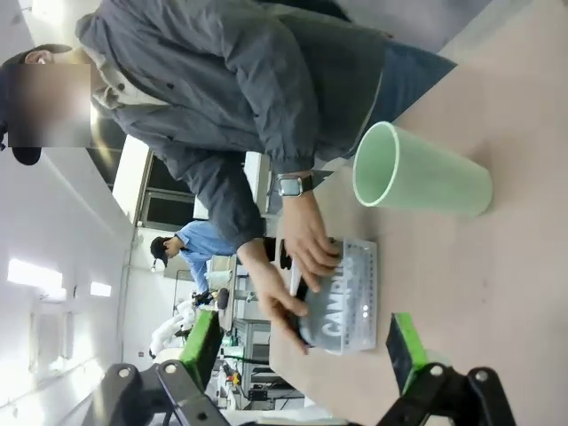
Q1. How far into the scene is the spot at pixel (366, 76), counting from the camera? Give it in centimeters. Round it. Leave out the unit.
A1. 57

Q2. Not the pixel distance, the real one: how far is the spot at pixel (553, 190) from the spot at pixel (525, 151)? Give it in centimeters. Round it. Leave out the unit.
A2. 6

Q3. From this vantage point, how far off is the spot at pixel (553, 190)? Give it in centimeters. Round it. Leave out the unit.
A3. 24

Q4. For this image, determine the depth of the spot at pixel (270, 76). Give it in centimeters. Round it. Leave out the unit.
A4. 46

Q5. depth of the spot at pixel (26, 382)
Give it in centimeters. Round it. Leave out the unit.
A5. 266

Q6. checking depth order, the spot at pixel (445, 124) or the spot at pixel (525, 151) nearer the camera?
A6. spot at pixel (525, 151)

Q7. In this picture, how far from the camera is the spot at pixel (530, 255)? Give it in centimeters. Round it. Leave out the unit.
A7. 27

